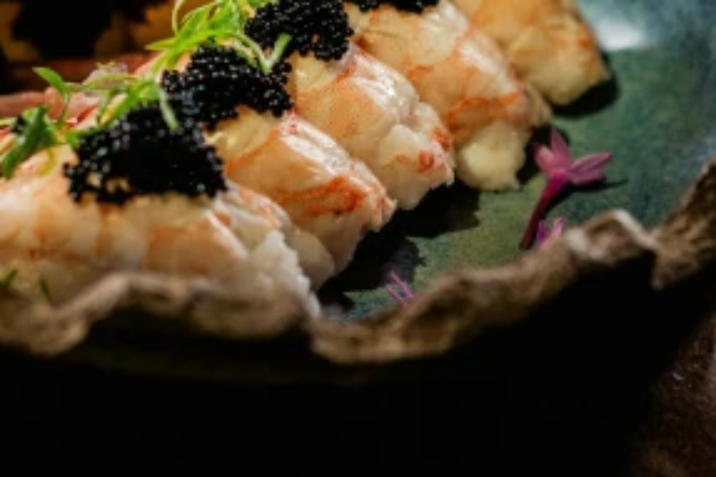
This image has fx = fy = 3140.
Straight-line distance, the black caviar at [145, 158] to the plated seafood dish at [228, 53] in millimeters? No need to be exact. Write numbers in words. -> thirty-five millimetres
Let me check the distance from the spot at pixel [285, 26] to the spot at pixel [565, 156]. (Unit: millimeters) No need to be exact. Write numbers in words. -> forty-nine millimetres
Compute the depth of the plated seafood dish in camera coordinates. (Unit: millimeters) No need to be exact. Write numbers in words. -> four hundred sixty millimetres
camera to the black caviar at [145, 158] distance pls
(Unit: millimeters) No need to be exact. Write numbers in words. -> four hundred twenty-nine millimetres
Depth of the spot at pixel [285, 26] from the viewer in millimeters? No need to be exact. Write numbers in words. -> four hundred sixty-nine millimetres
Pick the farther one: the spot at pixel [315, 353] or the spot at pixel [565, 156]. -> the spot at pixel [565, 156]
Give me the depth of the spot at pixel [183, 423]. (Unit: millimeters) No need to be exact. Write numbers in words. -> three hundred ninety-nine millimetres
